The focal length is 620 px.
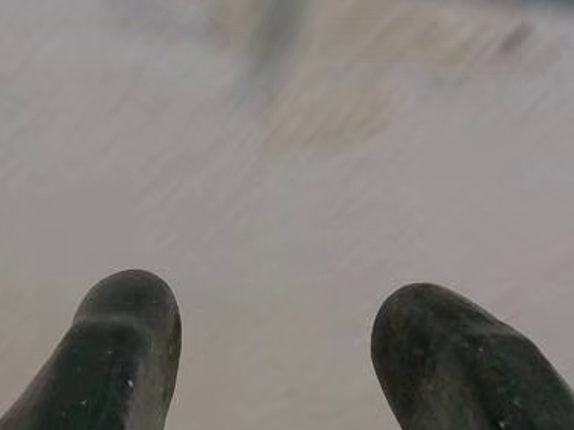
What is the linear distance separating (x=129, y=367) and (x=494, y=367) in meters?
0.04

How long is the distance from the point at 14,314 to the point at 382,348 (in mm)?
140

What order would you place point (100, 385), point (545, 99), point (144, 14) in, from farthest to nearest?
point (545, 99) → point (144, 14) → point (100, 385)

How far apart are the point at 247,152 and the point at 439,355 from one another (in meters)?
0.10

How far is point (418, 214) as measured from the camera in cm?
19.2

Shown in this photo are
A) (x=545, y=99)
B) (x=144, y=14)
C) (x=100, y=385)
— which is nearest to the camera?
(x=100, y=385)

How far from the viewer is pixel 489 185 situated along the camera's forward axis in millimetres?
190

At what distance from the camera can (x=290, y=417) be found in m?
0.22

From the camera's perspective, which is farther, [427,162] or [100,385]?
[427,162]

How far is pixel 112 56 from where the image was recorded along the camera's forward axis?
6.23 inches

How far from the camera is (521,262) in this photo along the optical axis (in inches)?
8.10

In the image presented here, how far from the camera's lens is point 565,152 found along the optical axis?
18.7cm

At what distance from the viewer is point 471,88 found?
0.17 metres

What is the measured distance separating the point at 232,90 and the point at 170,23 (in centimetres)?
2.3

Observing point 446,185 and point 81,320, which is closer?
point 81,320

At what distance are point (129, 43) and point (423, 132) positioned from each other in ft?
0.27

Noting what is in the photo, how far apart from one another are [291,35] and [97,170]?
65 millimetres

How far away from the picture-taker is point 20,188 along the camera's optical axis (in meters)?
0.17

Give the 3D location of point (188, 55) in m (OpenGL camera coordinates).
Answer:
(-0.025, 0.041, -0.161)

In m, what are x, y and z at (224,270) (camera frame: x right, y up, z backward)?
(-0.020, -0.018, -0.194)

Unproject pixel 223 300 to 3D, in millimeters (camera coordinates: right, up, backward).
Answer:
(-21, -28, -199)

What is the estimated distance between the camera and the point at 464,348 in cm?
7.7
